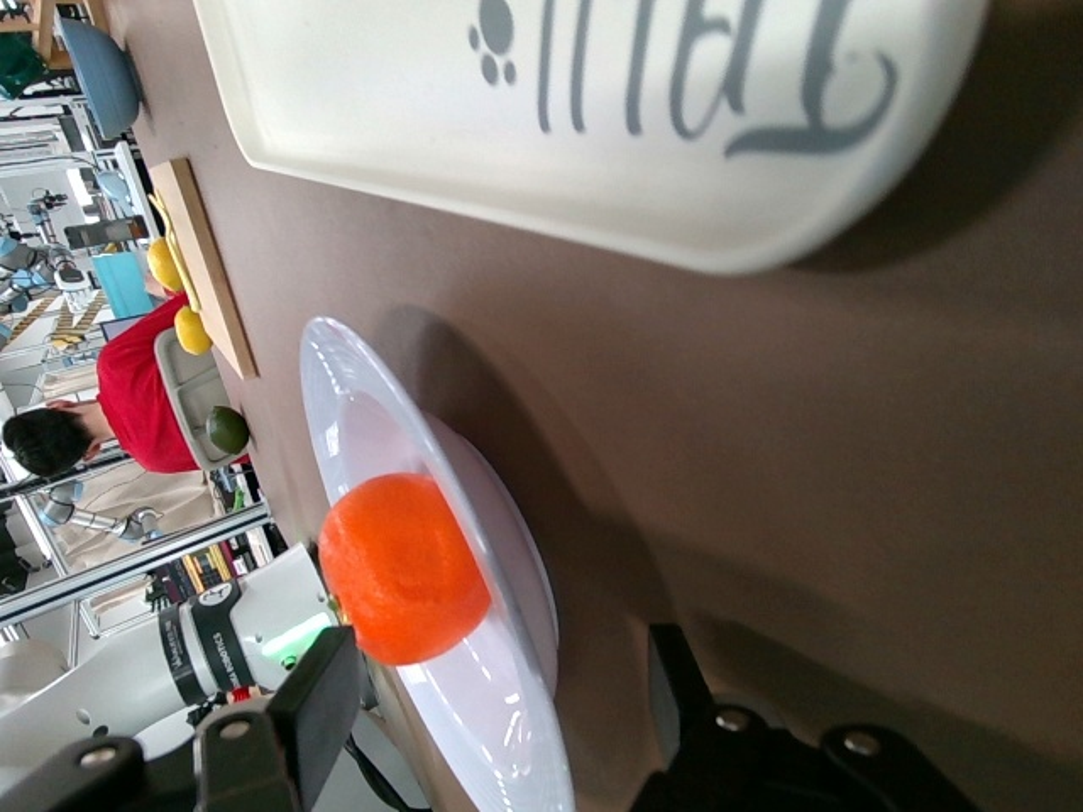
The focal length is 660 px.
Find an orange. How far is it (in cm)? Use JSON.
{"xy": [396, 559], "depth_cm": 21.4}
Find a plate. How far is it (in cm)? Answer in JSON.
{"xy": [483, 694], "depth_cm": 28.4}
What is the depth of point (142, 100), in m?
0.811
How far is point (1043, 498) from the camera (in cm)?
8.3
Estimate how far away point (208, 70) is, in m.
0.431
